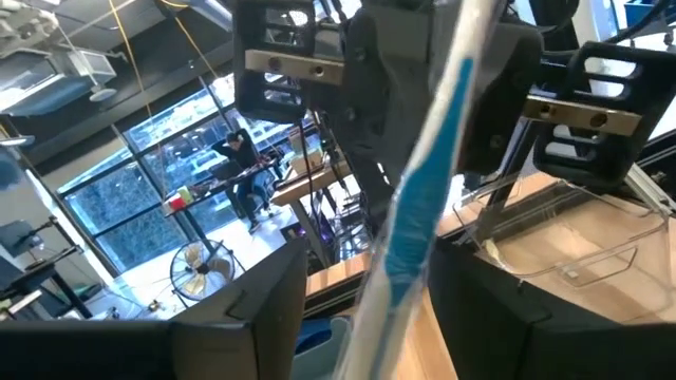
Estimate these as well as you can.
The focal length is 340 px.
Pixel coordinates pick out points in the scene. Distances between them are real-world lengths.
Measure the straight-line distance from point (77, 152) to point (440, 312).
about 547 cm

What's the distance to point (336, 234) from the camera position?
about 257 cm

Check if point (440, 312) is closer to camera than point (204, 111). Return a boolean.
true

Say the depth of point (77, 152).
about 435 cm

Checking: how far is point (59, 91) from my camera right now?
about 379 cm

